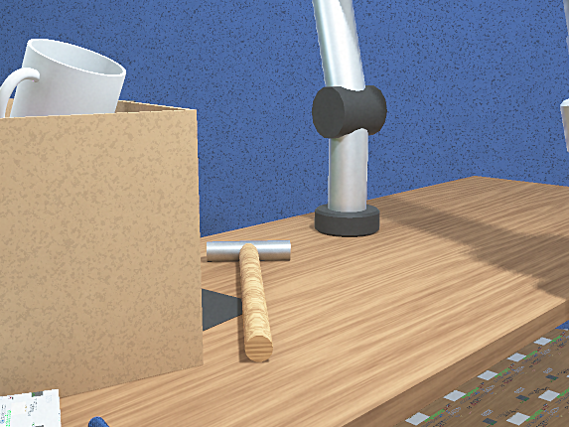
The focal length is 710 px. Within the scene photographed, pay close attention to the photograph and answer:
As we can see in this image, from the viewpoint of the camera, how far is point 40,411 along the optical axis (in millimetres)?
466

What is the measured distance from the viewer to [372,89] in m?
1.07

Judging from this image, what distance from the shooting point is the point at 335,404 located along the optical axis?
54.5 cm

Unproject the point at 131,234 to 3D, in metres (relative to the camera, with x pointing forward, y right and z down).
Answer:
(0.558, -0.122, 0.017)

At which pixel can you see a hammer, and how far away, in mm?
[252, 287], 746 mm

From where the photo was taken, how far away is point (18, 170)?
0.50 meters

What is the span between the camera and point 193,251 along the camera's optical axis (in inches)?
23.21

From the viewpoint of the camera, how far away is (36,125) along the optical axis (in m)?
0.50

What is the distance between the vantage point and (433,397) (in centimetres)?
60.9

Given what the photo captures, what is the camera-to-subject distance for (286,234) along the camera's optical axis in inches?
42.61

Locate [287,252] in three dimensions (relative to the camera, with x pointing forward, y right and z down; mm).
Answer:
(929, 4, 51)
